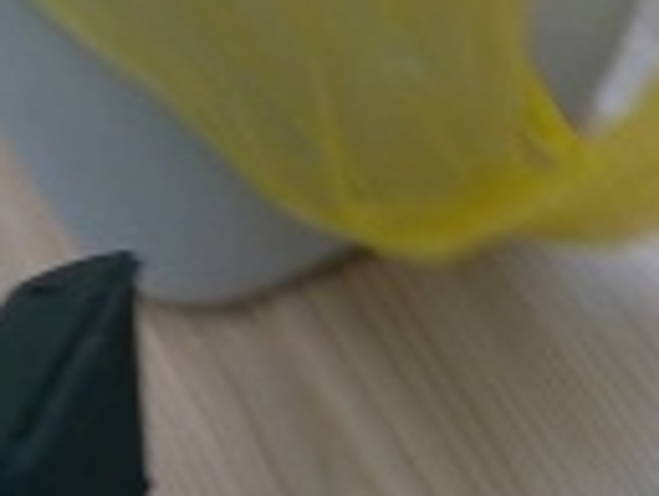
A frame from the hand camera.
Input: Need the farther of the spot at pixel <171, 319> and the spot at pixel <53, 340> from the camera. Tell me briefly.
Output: Farther: the spot at pixel <171, 319>
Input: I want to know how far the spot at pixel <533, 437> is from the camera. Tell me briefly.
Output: Around 7 inches.
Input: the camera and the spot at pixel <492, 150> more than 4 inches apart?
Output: Yes
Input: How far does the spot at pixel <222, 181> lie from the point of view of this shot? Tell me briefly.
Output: The depth is 6 inches.
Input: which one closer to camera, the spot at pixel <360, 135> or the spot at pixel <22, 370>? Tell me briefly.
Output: I'd say the spot at pixel <22, 370>.
